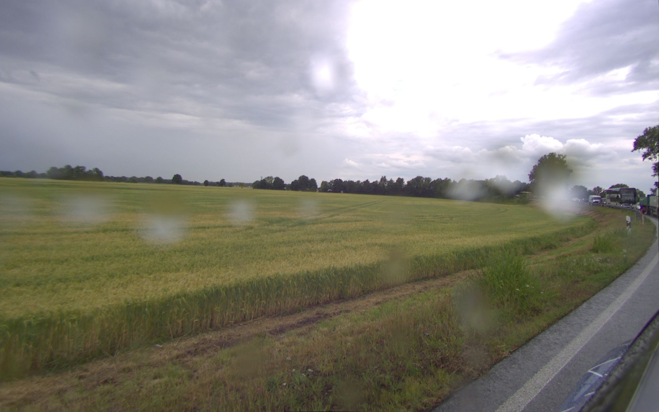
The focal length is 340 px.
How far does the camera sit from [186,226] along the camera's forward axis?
59.6 feet

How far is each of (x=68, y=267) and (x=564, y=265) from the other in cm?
1116

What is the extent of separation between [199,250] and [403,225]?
52.1ft

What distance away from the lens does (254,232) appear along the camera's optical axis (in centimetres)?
1656

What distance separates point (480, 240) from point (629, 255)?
6.03 meters

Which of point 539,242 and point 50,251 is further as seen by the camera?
point 539,242

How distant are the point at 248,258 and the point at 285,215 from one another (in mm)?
19516

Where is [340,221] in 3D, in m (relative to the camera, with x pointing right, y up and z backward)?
(1.12, -1.38, -24.91)

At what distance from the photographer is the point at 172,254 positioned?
9953mm

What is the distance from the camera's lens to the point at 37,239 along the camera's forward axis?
12.3 metres

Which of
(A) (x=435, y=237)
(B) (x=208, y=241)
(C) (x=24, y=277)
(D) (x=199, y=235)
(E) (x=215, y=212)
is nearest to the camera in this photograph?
(C) (x=24, y=277)

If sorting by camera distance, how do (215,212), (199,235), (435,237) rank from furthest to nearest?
1. (215,212)
2. (435,237)
3. (199,235)

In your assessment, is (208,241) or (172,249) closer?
(172,249)

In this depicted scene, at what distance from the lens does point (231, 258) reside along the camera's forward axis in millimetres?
9654

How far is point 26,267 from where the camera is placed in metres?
7.86

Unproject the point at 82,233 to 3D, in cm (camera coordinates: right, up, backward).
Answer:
(-1008, -125, -1415)

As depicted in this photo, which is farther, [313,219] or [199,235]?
[313,219]

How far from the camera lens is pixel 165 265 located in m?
8.46

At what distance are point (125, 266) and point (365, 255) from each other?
645cm

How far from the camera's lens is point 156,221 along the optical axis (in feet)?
66.1

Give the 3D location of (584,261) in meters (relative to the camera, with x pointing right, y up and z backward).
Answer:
(6.38, -1.41, -8.37)

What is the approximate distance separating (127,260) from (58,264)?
1423 mm

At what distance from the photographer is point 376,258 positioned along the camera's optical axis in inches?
394
